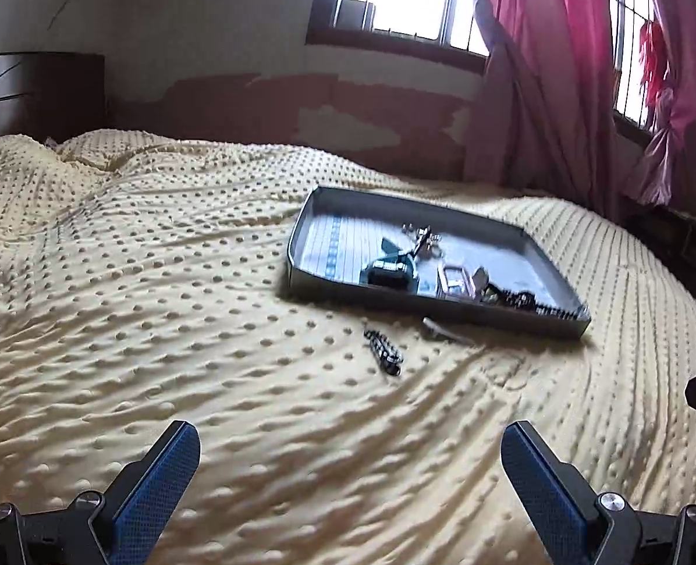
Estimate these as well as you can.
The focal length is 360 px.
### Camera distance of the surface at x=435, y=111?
Somewhere near 115.0 cm.

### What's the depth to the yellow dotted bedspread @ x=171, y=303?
The depth is 26.0 cm.

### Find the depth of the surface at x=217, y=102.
Looks like 117.2 cm.

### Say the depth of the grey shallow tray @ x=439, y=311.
That's 33.3 cm.

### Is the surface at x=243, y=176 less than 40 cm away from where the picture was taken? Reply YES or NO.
NO.

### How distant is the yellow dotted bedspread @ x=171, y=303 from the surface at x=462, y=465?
My estimate is 24.6 cm.

